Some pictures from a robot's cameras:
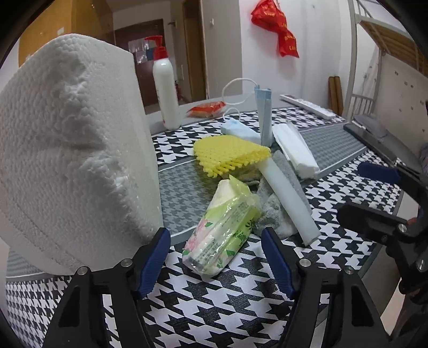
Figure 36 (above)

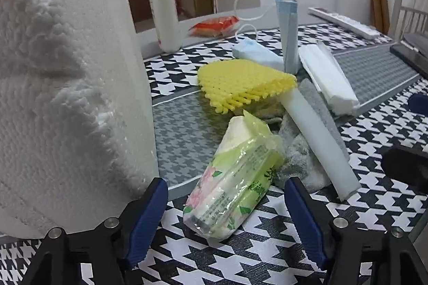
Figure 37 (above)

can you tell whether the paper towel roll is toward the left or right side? Left
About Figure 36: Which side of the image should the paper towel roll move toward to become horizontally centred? Right
